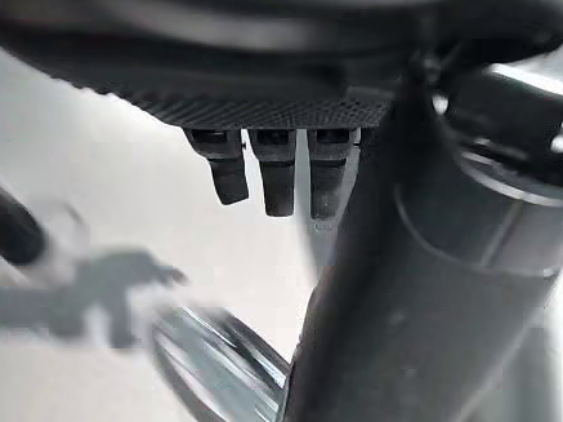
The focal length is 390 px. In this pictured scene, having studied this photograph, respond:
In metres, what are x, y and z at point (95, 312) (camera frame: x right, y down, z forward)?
(-0.294, 0.163, 0.633)

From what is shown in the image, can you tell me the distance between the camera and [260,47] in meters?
0.051

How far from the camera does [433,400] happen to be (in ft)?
0.193

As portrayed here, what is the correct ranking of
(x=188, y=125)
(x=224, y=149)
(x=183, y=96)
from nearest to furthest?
(x=183, y=96) < (x=188, y=125) < (x=224, y=149)

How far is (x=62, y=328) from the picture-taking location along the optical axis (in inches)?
24.31

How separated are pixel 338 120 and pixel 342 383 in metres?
0.049

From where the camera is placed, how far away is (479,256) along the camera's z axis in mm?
45

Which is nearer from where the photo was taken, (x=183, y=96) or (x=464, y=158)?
(x=464, y=158)

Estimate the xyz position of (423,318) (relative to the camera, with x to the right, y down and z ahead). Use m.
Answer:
(0.020, 0.015, 0.052)

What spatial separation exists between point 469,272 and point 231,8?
42mm

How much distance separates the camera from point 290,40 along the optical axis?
0.163ft

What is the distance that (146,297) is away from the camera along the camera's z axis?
0.659 m

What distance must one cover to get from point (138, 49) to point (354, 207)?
0.034 metres

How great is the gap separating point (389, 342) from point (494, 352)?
0.051ft

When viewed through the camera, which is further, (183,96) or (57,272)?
(57,272)

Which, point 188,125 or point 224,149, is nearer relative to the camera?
point 188,125

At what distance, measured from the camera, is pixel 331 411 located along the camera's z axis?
70 mm

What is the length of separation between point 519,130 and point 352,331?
36 mm

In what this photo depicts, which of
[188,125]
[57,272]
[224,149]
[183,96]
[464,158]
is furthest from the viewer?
[57,272]

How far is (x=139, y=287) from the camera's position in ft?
2.144

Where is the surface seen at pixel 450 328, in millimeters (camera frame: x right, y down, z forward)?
(24, 17, 52)

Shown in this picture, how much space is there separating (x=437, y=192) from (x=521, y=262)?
1.4 cm

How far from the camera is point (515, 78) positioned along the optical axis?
0.045 meters
